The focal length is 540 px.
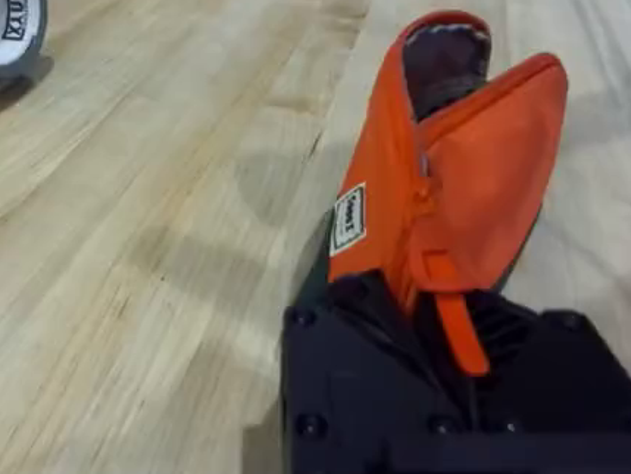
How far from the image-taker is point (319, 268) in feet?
0.91

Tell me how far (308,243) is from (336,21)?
0.29m

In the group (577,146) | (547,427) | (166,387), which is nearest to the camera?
(547,427)

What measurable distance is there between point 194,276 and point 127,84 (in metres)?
0.19

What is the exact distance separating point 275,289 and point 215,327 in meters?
0.04

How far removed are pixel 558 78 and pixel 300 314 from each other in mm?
180

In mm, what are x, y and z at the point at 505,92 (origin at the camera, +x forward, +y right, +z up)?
(265, 90, 69)

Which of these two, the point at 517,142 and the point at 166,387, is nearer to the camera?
the point at 166,387

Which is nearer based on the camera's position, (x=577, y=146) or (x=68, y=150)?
(x=68, y=150)

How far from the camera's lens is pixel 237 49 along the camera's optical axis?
0.44 metres

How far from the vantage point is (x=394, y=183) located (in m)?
0.19

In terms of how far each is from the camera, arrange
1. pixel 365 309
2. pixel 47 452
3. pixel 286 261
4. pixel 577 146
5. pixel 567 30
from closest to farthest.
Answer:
1. pixel 365 309
2. pixel 47 452
3. pixel 286 261
4. pixel 577 146
5. pixel 567 30

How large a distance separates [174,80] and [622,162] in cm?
33.0

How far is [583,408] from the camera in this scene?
5.45 inches

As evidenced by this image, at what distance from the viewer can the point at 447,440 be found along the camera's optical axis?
0.11 metres

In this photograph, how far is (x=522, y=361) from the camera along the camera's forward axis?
0.495ft

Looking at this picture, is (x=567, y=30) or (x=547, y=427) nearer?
(x=547, y=427)

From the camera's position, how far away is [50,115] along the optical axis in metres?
0.34

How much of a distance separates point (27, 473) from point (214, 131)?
0.23 m

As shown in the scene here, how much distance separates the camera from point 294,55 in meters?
0.45

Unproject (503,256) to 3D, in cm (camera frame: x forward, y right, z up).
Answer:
(24.5, 8.3, -0.9)

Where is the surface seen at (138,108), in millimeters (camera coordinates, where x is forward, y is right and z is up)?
(358, -120, 88)

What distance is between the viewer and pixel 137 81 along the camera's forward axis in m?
0.38
